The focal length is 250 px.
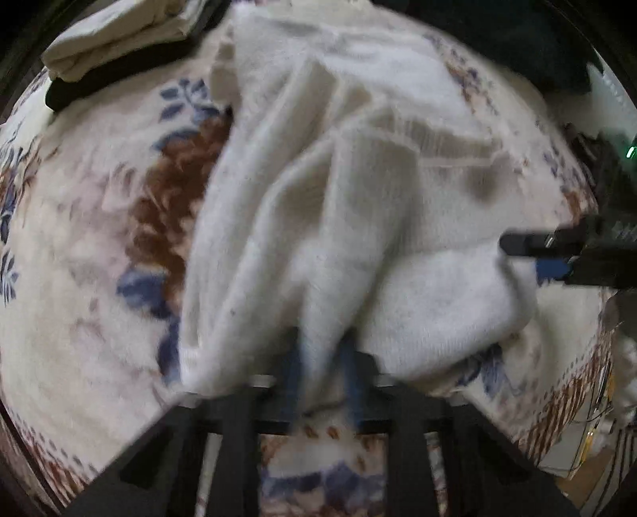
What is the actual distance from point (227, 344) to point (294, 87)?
0.454ft

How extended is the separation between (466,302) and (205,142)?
0.671ft

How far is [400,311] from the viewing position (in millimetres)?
122

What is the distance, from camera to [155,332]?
0.116m

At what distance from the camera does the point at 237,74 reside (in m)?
0.125

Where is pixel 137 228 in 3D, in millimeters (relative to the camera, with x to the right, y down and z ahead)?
(-121, -25, 126)

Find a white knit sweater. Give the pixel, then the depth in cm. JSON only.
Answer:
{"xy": [358, 199], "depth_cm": 10.7}

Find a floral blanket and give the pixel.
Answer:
(79, 259)

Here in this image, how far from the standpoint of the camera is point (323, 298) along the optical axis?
0.106m

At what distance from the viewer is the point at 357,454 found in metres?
0.119

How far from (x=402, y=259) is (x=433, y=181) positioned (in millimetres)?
57

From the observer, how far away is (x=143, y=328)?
115mm

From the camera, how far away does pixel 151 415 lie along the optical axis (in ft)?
0.334

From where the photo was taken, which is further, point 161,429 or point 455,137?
point 455,137

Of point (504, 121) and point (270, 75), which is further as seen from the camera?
point (504, 121)

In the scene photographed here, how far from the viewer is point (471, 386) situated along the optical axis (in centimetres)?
13.3

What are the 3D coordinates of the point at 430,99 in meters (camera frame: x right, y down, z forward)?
(0.091, -0.139, 0.152)
